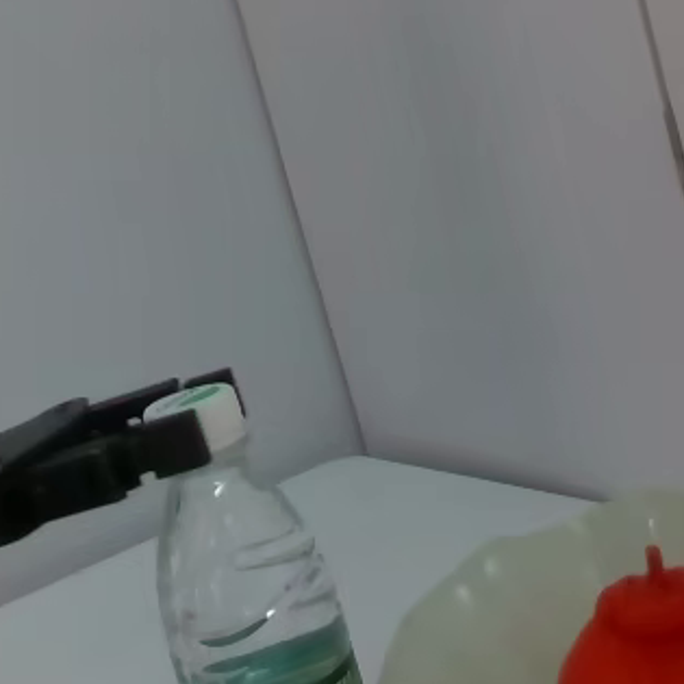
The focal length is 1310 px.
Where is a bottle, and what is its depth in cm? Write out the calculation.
Pixel: (266, 669)
Edge pixels: (164, 620), (326, 572)
Size in the image = √((326 − 164)² + (620 − 572)²) = 169 px
Real size ≈ 5.8 cm
Distance from the camera = focal length × real size / size in the image = 1310 × 5.8 / 169 = 45.0 cm
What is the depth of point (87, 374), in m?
0.915
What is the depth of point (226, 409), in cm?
44.4
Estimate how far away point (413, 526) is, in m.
0.788
